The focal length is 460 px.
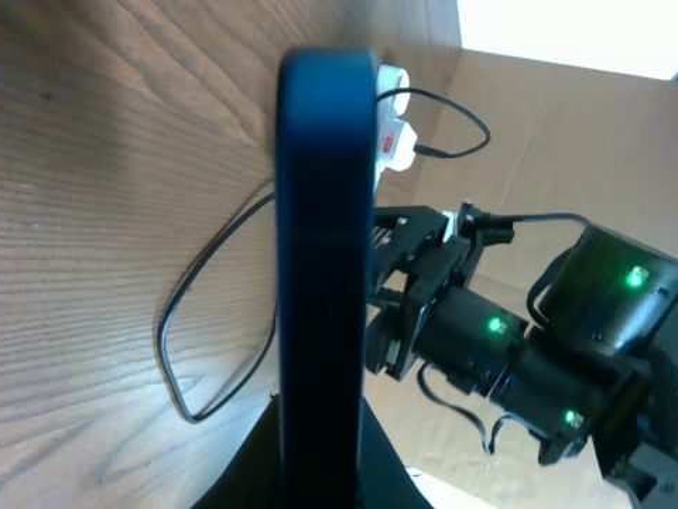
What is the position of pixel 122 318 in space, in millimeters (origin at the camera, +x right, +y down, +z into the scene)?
(-122, 36, 252)

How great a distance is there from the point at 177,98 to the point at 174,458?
27.9 cm

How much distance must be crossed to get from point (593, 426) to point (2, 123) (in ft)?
1.029

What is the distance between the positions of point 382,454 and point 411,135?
1.534 ft

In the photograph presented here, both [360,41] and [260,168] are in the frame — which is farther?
[360,41]

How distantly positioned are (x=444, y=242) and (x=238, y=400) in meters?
0.271

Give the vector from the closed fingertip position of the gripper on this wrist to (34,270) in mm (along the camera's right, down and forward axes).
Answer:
(-126, -27, 95)

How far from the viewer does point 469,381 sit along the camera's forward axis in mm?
278

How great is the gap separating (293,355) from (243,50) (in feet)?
0.862

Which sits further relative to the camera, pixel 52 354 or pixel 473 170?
pixel 473 170

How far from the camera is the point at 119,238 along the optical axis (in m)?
0.230

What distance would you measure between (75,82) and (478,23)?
78.0cm

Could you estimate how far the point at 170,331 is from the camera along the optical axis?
0.299m

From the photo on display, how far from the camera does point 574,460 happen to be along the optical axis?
83.8 cm

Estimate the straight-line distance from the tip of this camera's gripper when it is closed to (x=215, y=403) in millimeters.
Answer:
337

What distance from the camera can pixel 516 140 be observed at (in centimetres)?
87.6

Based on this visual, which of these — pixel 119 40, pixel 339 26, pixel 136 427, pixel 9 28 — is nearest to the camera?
pixel 9 28

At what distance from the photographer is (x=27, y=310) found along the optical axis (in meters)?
0.193

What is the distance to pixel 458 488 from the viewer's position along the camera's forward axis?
0.914m

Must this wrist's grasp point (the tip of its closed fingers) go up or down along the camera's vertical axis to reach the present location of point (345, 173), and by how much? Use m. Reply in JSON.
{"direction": "up", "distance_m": 0.043}

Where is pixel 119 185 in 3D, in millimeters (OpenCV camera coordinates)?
(-107, -33, 219)

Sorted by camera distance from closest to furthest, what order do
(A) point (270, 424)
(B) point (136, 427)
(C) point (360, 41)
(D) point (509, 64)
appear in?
(A) point (270, 424)
(B) point (136, 427)
(C) point (360, 41)
(D) point (509, 64)

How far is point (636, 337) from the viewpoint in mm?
240

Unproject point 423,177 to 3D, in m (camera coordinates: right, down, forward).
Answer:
(0.169, -0.156, 0.939)

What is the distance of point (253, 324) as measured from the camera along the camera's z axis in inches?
16.56

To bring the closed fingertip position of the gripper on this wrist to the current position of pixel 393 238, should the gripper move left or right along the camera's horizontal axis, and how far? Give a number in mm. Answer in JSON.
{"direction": "right", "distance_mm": 36}
